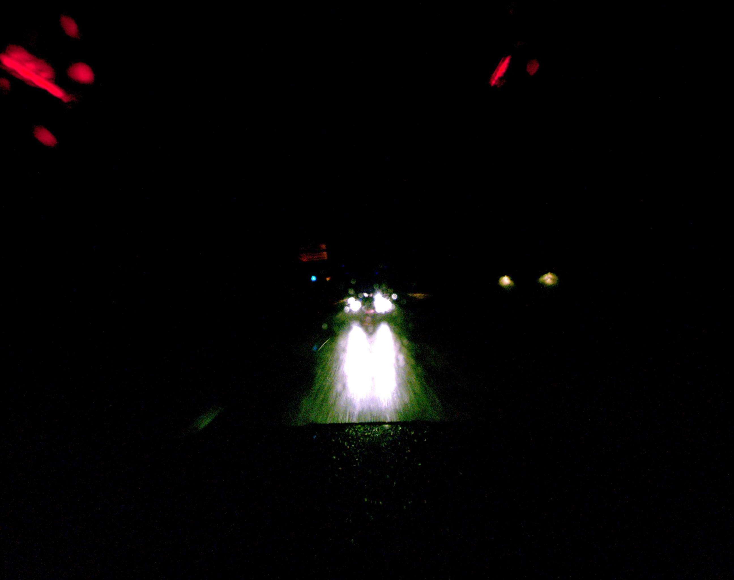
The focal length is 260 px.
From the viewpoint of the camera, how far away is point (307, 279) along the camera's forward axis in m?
53.5

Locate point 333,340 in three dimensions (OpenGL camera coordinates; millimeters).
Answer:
(-1235, -1649, -8997)

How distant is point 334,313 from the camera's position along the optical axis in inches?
751

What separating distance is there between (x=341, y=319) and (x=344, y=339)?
6688 millimetres

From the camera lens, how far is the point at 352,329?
442 inches

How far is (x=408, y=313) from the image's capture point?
1772 cm

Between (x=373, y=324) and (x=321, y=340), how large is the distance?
4407 millimetres

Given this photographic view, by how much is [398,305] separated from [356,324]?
13832 millimetres

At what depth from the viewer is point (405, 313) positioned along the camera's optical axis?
1790 centimetres

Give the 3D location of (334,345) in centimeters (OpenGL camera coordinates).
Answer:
(-107, -163, -808)

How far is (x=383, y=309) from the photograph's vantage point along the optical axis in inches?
576

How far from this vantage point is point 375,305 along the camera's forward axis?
541 inches

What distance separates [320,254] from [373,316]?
5.28 m

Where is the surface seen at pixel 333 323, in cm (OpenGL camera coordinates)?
(-183, -163, -1352)

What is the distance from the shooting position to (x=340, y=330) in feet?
37.1

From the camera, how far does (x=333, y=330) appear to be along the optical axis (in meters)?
11.2
